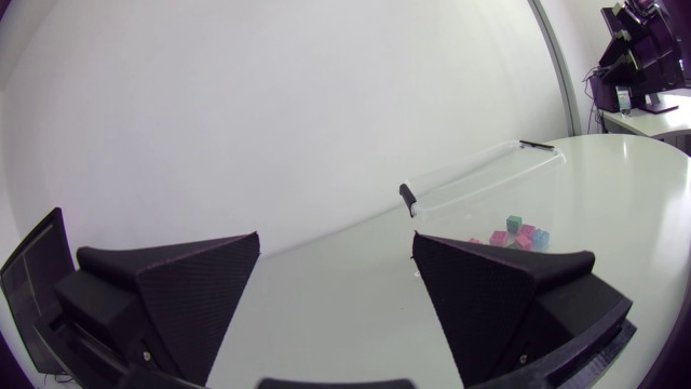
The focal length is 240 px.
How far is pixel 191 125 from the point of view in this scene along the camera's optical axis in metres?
0.709

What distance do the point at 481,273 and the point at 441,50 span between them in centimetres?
95.6

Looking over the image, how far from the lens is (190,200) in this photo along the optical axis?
0.740m

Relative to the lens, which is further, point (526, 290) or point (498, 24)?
point (498, 24)

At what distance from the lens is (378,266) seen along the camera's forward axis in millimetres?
531

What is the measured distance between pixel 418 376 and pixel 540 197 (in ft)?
1.049

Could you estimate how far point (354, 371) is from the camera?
27.2 cm

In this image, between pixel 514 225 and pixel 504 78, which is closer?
pixel 514 225

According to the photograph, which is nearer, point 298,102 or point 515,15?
point 298,102

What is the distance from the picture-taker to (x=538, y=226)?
0.304 m

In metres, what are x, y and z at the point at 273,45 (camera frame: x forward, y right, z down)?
(0.710, -0.204, -0.430)

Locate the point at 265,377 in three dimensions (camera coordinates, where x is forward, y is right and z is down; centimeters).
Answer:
(29.2, -11.7, 33.4)

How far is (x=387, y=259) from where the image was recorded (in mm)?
543

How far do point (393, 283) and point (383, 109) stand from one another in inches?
21.75

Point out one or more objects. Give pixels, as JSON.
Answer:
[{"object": "container", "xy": [475, 184]}]

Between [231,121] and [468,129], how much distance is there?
853mm

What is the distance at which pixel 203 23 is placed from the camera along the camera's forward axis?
660 millimetres

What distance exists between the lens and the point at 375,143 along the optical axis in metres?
0.794
